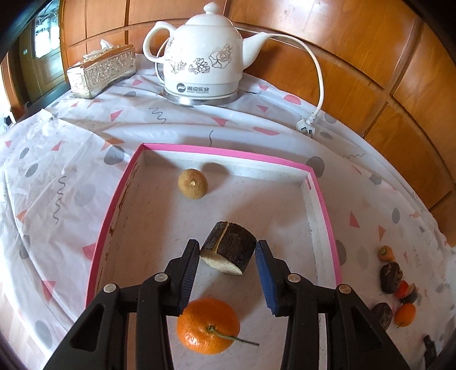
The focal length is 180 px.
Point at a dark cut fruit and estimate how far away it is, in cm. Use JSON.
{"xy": [228, 247], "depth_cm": 10.4}
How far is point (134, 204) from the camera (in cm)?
13.9
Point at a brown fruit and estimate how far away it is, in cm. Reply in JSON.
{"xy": [192, 183], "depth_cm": 14.0}
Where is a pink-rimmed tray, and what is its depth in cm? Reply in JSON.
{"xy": [113, 216], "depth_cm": 11.1}
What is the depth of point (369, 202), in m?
0.209
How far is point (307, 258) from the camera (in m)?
0.141
